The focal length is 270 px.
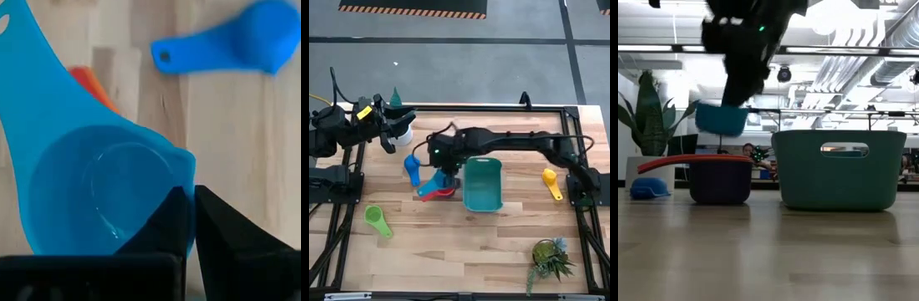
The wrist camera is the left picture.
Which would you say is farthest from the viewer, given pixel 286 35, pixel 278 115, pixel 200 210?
pixel 278 115

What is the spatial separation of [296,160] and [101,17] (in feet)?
0.716

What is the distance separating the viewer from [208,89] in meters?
0.241

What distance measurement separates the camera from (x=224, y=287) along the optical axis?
0.062m

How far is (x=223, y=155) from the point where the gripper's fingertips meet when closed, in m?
0.136

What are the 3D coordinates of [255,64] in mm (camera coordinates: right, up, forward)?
(93, 76, 235)

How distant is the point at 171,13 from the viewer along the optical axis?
0.250 metres

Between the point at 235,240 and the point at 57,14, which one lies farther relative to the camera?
the point at 57,14

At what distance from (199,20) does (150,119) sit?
10.4 cm

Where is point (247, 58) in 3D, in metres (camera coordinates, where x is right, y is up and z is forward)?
(0.085, 0.080, 0.234)

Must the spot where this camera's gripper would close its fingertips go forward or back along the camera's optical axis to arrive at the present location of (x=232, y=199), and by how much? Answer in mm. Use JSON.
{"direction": "forward", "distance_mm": 122}

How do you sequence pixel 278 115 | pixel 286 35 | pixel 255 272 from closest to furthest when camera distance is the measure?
1. pixel 255 272
2. pixel 286 35
3. pixel 278 115

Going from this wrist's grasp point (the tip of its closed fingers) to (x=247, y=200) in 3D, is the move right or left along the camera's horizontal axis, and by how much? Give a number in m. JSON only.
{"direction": "right", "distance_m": 0.068}

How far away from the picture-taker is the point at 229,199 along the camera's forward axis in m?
0.231

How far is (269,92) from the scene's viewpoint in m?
0.238

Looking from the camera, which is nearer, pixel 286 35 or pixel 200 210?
pixel 200 210

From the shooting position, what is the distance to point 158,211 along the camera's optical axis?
0.268 ft

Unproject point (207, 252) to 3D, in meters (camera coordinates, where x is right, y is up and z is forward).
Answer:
(0.016, -0.029, 0.076)

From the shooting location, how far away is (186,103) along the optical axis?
0.241 m

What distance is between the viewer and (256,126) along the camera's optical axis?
9.28 inches

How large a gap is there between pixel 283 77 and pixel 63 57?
0.201 metres

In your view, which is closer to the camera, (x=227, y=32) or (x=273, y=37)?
(x=273, y=37)

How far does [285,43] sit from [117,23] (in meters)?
0.148

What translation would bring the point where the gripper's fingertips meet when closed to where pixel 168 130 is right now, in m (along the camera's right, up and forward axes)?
(0.000, 0.036, 0.131)

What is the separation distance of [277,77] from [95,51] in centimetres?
16.6

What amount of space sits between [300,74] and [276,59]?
0.032 meters

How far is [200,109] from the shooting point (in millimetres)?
240
